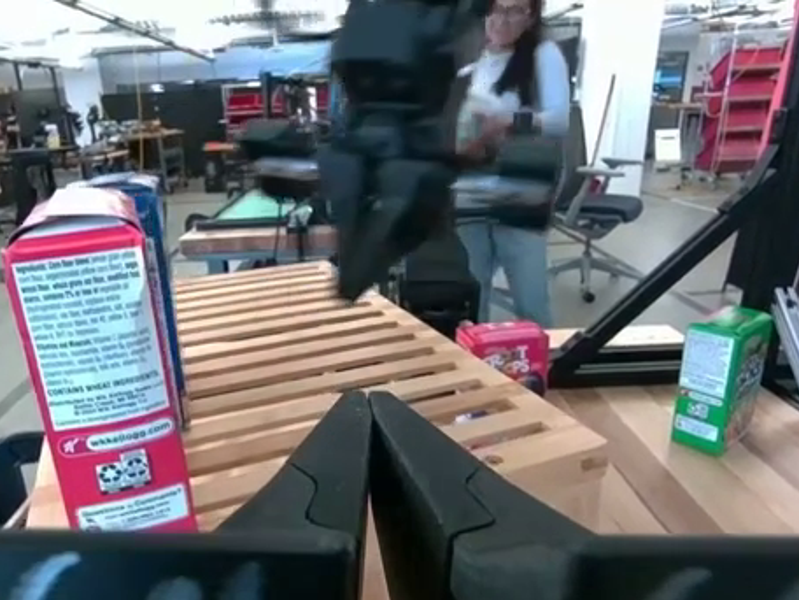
So how far away from us is the green cereal box in this picture in meters? Digits only. -> 0.483
Whats the length of the green cereal box
Measure in meters. Digits only. -> 0.134
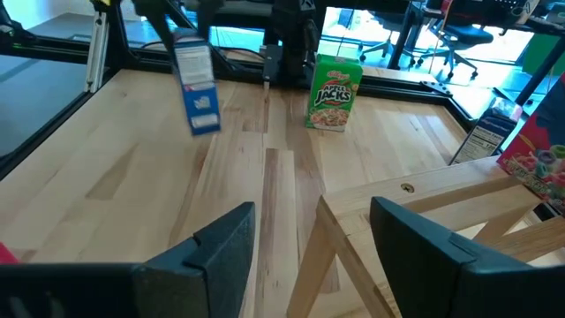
So how far away from us is the green cereal box in this picture in meters? Digits only. -> 0.452
